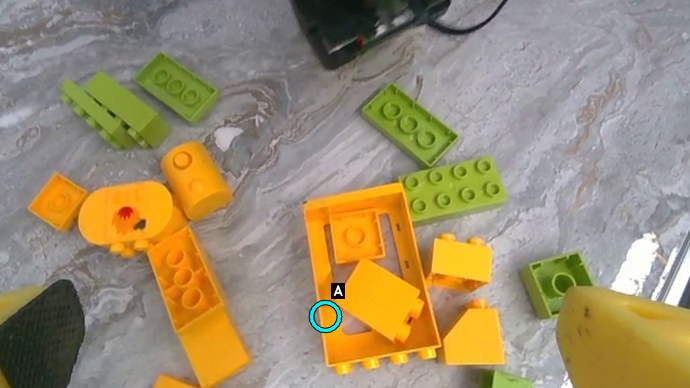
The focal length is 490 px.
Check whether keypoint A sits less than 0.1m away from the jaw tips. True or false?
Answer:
False.
